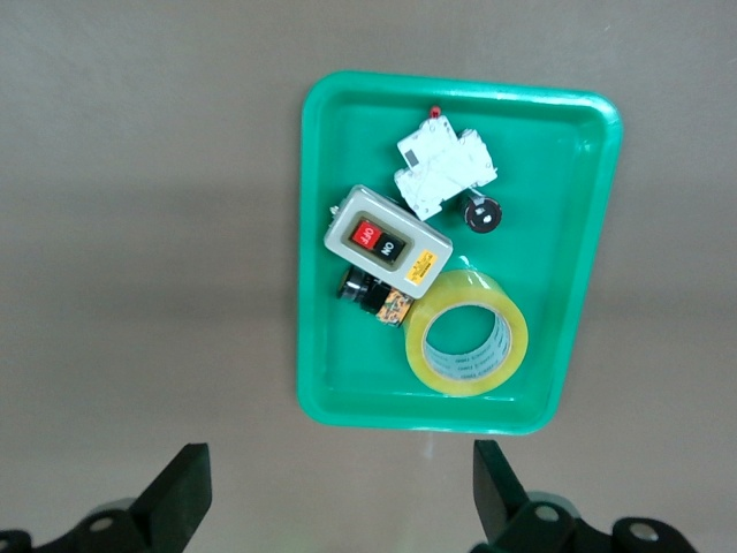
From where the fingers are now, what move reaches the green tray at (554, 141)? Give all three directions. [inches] Looks like 6.7 inches to the right, 6.5 inches up and 9.4 inches forward.
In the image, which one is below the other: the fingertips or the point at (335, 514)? In the image, the point at (335, 514) is below the fingertips.
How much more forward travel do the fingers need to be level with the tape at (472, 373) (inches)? 10.2 inches forward.
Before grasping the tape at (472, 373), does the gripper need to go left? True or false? False.
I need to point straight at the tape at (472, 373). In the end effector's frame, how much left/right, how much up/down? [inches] The in-plane displacement from the gripper axis to the tape at (472, 373) amounts to 4.2 inches to the right and 1.9 inches down.
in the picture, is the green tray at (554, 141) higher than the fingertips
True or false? True.
